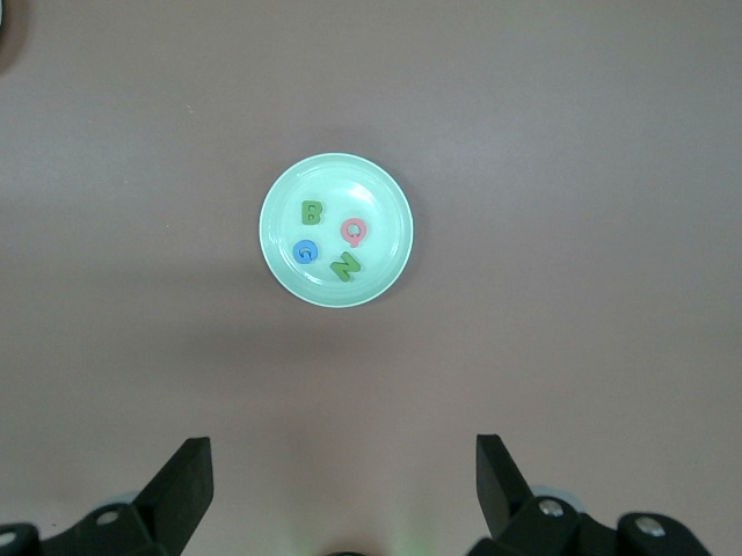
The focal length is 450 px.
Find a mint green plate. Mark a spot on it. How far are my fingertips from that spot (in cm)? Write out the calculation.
Where the fingertips would meet: pixel (344, 443), depth ≈ 16.4 cm
Mint green plate: pixel (336, 217), depth ≈ 59.6 cm
Forward = object depth - fingertip depth = 59.6 - 16.4 = 43.2 cm
Right of the fingertips ≈ -3.8 cm
Down from the fingertips ≈ -14.3 cm
Distance = √(forward² + right² + down²) = √(43.2² + (-3.8)² + (-14.3)²) = 45.7 cm
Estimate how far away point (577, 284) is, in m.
0.604
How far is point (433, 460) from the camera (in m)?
0.653
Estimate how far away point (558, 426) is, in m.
0.639
